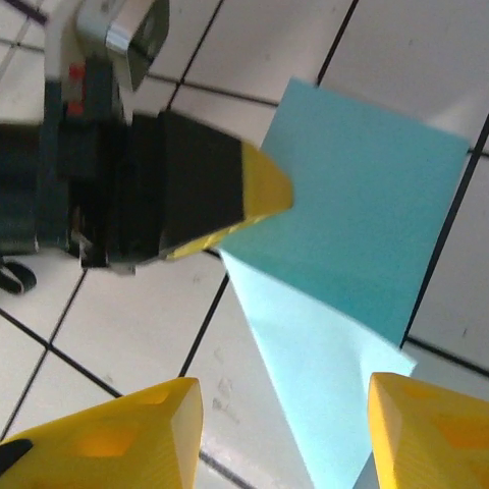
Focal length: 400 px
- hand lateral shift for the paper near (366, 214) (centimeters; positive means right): 4.7
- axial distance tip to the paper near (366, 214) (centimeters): 13.2
